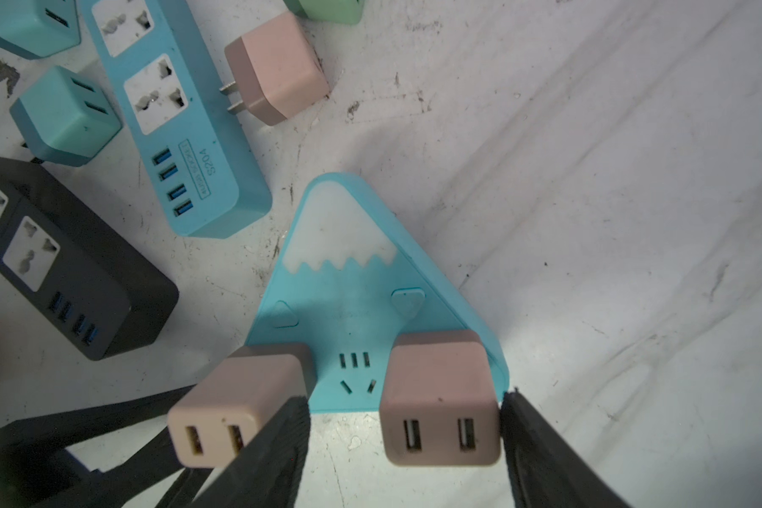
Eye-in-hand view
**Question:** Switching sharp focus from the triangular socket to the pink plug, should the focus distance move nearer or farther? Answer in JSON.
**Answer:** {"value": "nearer"}

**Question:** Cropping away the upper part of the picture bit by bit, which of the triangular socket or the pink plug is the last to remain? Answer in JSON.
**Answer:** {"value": "the pink plug"}

